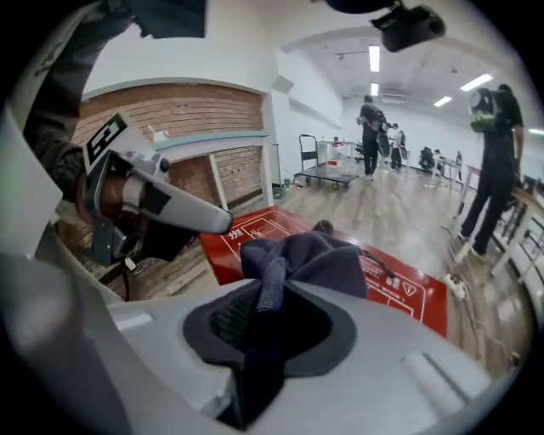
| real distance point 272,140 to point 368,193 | 163 centimetres. |
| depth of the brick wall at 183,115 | 86 centimetres. |
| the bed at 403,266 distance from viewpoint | Can't see any bed. |
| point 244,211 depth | 154 centimetres. |
